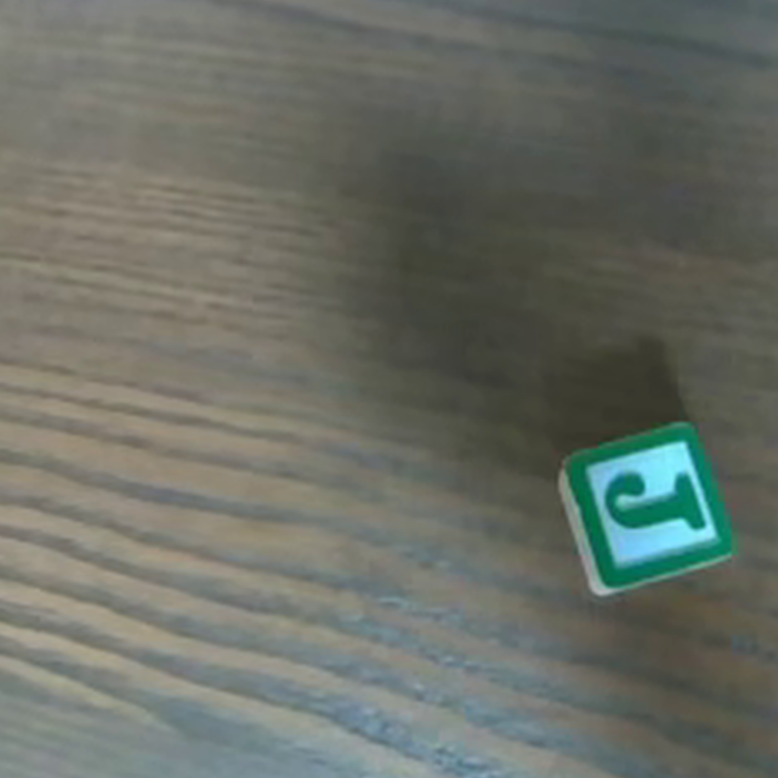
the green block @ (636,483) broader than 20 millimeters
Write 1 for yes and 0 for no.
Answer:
1
